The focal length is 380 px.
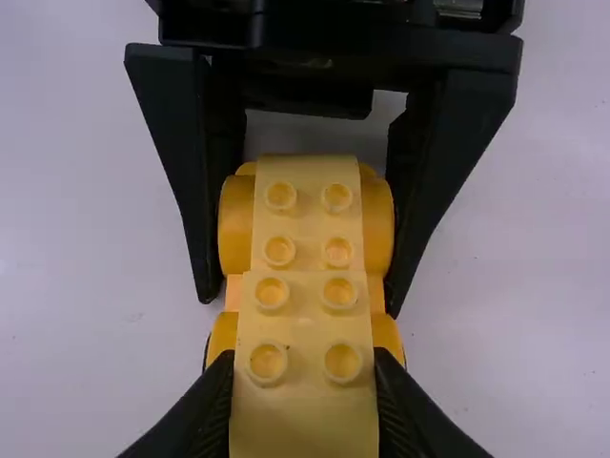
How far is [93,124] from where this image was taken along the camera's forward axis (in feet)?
0.54

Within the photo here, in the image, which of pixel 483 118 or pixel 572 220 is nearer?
pixel 483 118

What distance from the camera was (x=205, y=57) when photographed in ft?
0.33

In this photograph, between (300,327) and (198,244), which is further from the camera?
(198,244)

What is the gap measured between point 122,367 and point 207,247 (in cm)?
5.6

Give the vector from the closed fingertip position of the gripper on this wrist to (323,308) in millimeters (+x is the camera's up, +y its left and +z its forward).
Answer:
(16, -4, 0)

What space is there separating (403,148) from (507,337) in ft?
0.27

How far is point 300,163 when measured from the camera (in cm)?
11.7

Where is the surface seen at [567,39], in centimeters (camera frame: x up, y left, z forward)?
(10.2, -13.8, 19.5)

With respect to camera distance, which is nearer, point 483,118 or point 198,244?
point 483,118

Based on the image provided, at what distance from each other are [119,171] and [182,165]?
0.218ft

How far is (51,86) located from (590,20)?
276 millimetres

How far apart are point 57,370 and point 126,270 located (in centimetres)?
4.0

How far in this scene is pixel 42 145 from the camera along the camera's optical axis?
15.9cm

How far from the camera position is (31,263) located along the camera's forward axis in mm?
141

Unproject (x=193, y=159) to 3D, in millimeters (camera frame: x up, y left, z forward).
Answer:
(21, 32, 105)

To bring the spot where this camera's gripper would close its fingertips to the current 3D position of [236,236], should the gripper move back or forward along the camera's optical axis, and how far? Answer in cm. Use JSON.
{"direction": "forward", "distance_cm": 1.8}

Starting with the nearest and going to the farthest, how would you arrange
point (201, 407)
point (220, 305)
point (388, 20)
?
1. point (201, 407)
2. point (388, 20)
3. point (220, 305)

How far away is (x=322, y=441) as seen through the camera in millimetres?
80

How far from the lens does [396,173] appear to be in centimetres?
12.7

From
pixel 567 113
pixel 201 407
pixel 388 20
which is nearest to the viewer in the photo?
pixel 201 407

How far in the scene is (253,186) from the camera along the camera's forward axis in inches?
4.57

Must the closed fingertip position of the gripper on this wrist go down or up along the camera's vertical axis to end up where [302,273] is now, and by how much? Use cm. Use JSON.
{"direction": "up", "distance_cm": 2.4}

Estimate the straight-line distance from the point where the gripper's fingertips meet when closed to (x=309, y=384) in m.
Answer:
0.009

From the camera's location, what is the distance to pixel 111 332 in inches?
5.28

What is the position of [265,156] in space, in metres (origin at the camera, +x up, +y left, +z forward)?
(0.024, 0.013, 0.120)

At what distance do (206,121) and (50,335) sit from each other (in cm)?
9.8
